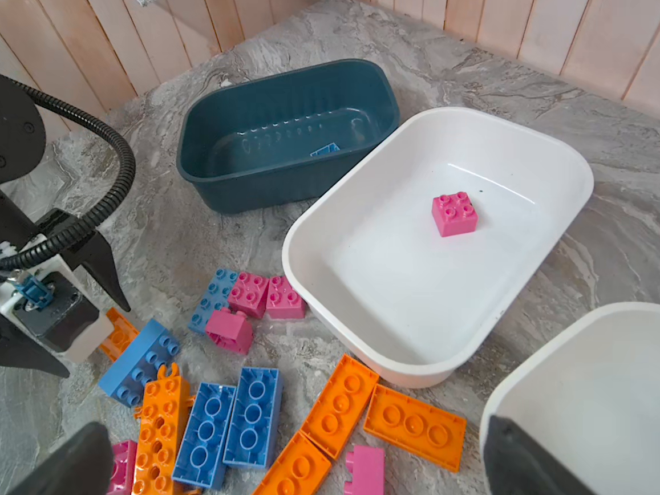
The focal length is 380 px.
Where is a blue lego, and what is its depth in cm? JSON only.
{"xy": [253, 426], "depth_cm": 28.2}
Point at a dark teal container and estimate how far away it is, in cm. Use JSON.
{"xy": [276, 136], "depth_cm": 50.7}
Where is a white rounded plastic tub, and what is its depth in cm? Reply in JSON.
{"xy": [409, 293], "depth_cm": 33.8}
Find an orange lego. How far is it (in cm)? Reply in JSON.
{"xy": [405, 421], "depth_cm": 26.8}
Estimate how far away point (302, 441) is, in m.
0.278
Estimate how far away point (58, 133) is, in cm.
70.1
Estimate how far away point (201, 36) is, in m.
0.742
